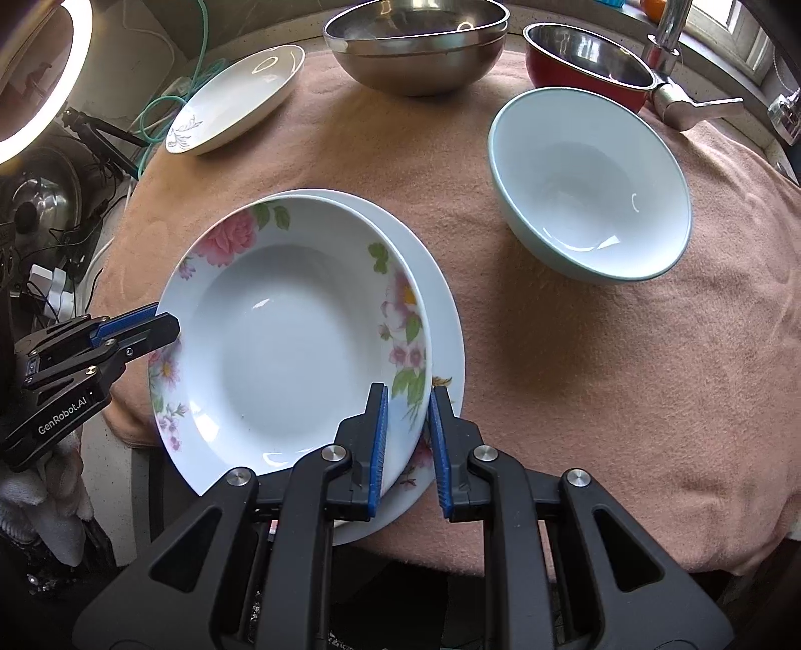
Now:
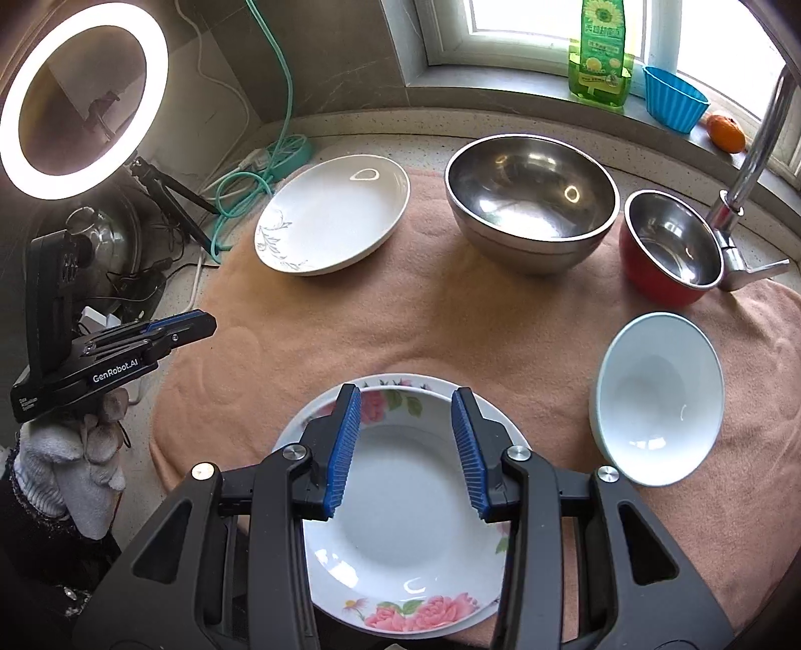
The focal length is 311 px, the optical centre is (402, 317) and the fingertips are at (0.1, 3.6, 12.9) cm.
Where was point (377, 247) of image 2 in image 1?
[271, 110]
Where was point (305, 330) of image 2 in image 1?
[204, 201]
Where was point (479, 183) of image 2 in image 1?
[368, 33]
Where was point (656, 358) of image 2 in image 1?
[585, 149]
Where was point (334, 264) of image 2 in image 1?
[226, 129]
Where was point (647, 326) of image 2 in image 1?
[559, 99]
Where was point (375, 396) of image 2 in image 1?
[244, 217]
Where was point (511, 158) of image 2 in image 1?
[396, 10]
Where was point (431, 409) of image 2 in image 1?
[300, 216]
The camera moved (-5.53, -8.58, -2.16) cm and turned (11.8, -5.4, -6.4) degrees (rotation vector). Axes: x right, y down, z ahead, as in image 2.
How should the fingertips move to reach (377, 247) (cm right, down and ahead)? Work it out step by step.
In image 1: (271, 110)
Lens distortion: too large to triangulate
Depth by eye: about 27.4 cm
Right of the camera: about -2.3 cm
Down from the camera: about -6.3 cm
Offset = (right, down, depth) - fingertips = (-2.3, -6.3, 27.4) - (0.1, 3.6, 12.9) = (-2.4, -9.9, 14.5) cm
Between the fingers? no
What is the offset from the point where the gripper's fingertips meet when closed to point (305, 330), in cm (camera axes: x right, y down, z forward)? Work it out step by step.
In image 1: (204, 201)
Lens distortion: too large to triangulate
Depth by eye: about 28.0 cm
Right of the camera: about -9.1 cm
Down from the camera: about 1.2 cm
Offset = (right, down, depth) - fingertips = (-9.1, 1.2, 28.0) - (0.1, 3.6, 12.9) = (-9.2, -2.4, 15.1) cm
Between the fingers? no
